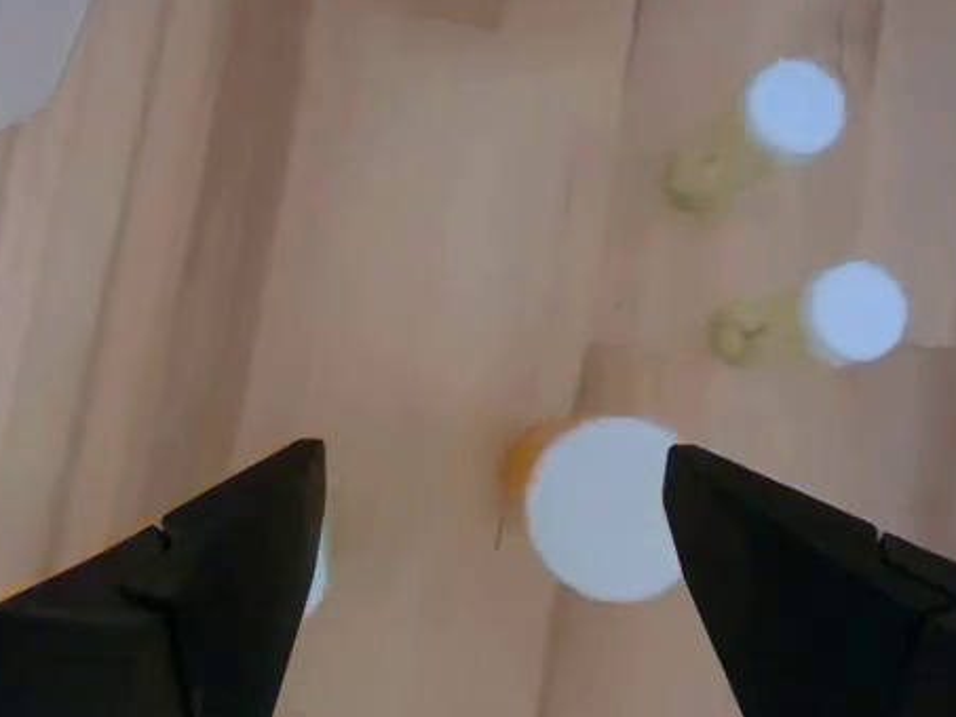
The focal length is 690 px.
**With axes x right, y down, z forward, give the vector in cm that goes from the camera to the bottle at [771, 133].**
(8.7, -6.1, 18.1)

